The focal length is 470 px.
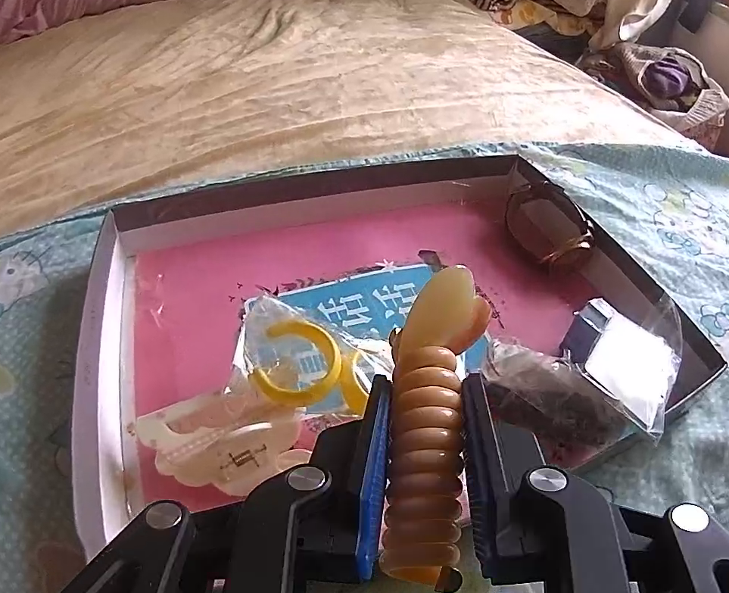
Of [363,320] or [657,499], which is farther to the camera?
[363,320]

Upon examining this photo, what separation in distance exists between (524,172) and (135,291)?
0.29 meters

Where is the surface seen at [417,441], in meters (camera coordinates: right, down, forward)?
(0.011, 0.032, 0.098)

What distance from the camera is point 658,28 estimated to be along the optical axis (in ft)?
4.33

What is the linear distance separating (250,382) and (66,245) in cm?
21.0

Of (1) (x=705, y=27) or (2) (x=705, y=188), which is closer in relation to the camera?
(2) (x=705, y=188)

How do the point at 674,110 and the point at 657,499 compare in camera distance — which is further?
the point at 674,110

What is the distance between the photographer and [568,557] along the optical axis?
0.06 metres

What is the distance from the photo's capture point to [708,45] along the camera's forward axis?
1250 millimetres

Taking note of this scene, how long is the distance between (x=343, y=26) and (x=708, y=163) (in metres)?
0.65

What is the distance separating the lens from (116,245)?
264 millimetres

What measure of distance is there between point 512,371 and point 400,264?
0.364 feet

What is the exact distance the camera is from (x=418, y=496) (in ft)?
0.30

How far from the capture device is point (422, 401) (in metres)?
0.10

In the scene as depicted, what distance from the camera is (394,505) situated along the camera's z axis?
9.5cm

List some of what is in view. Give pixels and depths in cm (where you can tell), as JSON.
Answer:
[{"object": "cream hair clip", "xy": [213, 448], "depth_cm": 16.5}, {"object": "amber coiled bracelet", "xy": [429, 403]}, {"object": "bag", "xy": [297, 361], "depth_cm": 18.7}, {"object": "small white packet", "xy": [622, 361], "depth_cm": 17.5}, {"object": "shallow box", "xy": [104, 282], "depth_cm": 23.1}, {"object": "brown bangle", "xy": [550, 232]}]

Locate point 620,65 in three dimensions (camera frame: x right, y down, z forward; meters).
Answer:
(0.839, -0.779, 1.252)

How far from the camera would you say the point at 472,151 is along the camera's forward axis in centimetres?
39.2
